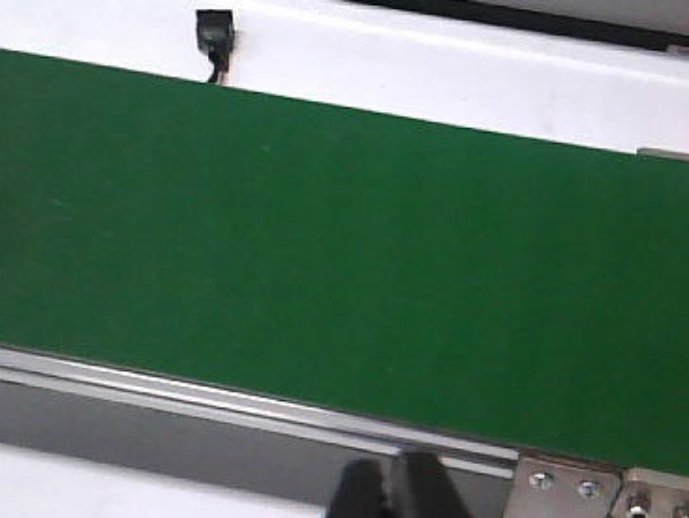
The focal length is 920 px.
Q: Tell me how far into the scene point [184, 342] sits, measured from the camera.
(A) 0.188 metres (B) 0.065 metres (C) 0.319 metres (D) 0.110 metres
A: C
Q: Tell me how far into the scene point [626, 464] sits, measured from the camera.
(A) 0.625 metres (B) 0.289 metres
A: B
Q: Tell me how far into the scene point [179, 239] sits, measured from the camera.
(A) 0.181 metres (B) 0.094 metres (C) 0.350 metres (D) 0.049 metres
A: C
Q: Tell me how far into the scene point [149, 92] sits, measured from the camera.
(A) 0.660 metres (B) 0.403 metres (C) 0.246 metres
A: B
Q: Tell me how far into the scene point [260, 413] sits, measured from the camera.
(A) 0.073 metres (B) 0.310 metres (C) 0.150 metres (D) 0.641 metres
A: B
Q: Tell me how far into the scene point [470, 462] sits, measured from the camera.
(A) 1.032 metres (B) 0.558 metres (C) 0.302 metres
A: C
